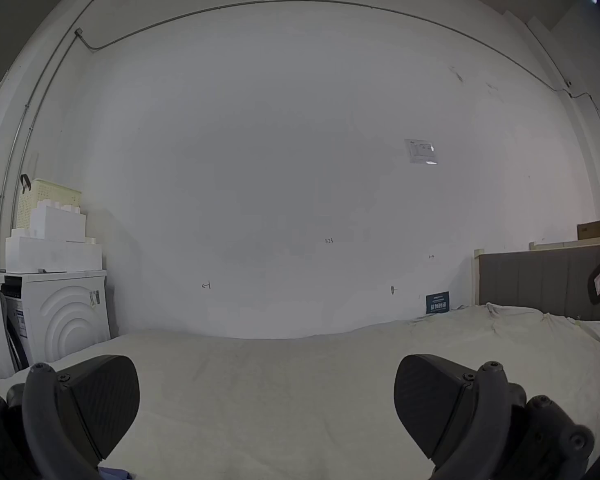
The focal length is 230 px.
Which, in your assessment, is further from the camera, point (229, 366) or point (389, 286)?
point (389, 286)

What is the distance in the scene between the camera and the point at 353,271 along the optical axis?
1172 mm

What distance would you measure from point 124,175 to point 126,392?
1547 millimetres

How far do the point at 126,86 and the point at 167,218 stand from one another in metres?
1.234

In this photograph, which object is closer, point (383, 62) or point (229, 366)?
point (229, 366)

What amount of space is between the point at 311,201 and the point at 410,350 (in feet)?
2.716

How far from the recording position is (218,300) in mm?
1105

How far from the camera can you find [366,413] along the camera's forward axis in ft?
1.390

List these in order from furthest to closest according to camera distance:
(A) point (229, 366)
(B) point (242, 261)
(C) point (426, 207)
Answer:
(C) point (426, 207), (B) point (242, 261), (A) point (229, 366)

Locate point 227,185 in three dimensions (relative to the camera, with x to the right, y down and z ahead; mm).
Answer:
(-379, -290, 1162)

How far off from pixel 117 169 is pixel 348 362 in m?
1.654

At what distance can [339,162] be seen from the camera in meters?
1.222

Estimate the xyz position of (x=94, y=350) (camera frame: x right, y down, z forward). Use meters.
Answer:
(-0.814, 0.457, 0.606)

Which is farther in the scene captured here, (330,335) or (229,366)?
(330,335)

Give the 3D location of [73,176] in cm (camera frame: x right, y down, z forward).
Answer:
(-163.6, -48.8, 109.1)

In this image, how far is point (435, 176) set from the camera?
127.0 cm

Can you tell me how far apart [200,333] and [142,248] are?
0.584 meters

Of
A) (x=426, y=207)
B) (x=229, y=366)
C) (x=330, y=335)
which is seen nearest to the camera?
(x=229, y=366)

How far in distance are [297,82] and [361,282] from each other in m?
1.253

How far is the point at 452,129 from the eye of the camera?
132.0cm

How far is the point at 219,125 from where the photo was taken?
1.187 meters

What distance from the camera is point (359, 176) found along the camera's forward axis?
1224 mm

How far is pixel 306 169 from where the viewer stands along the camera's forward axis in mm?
1201
